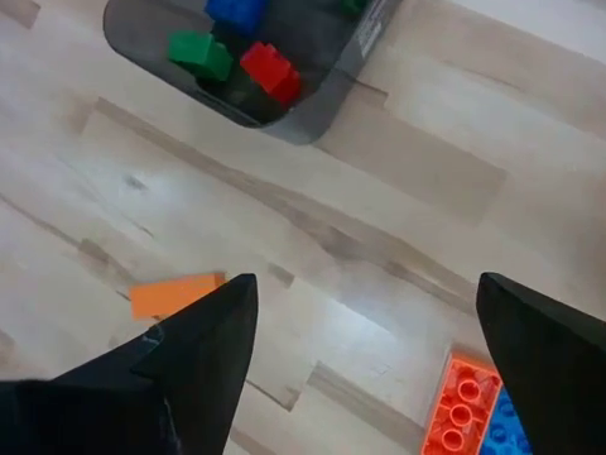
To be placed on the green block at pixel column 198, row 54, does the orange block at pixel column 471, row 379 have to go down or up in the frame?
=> Up
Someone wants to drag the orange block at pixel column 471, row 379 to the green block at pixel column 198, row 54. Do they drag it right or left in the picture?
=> Left
